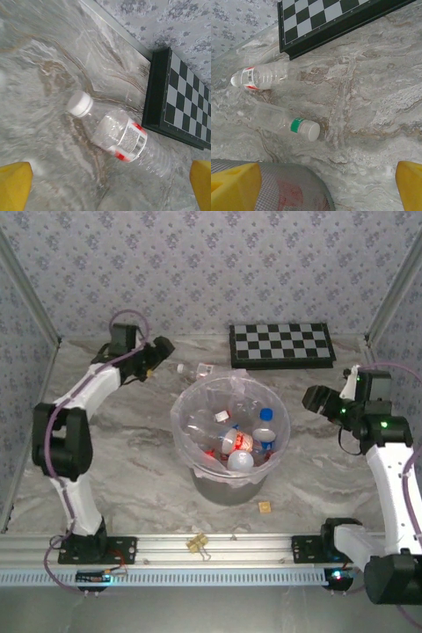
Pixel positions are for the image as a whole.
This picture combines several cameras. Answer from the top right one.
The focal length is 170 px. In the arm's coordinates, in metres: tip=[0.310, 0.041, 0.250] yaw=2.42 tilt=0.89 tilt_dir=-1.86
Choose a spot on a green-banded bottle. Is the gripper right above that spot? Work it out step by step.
Green-banded bottle: pixel (284, 123)
Going straight down, the gripper lands at: (392, 167)
Gap right in the picture ≈ -0.199 m
Gap up in the picture ≈ 0.091 m
Picture right, in the arm's axes = (cos(yaw), sin(yaw)) = (cos(2.42), sin(2.42)) = (-0.751, 0.661)
Picture up, in the arm's axes = (-sin(yaw), cos(yaw)) = (-0.661, -0.751)
Move = gap right · picture right + gap up · picture up = -0.199 · (-0.751, 0.661) + 0.091 · (-0.661, -0.751) = (0.089, -0.200) m
New position = tip + move = (0.310, 0.041) + (0.089, -0.200) = (0.399, -0.159) m
Distance to move = √(0.089² + (-0.200)²) = 0.219 m
Lined up (within 0.02 m)? 0.219 ≥ 0.02, so no
